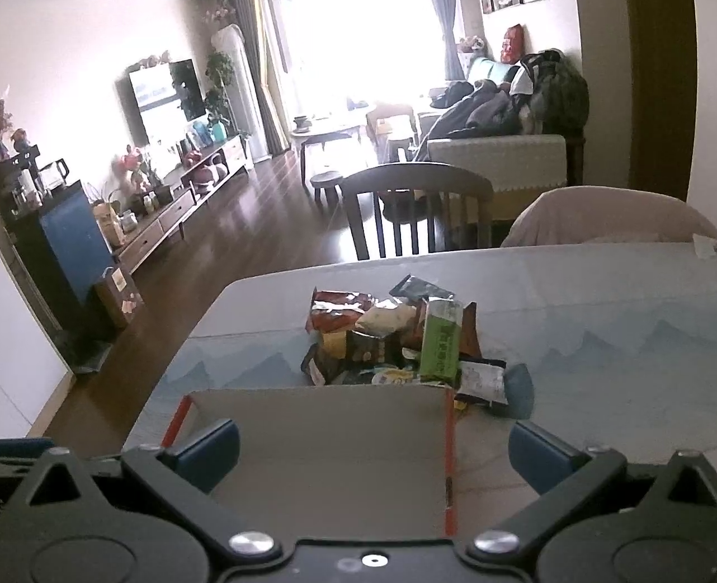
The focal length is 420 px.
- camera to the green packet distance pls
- 1.6 ft
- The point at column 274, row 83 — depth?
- 14.7 ft
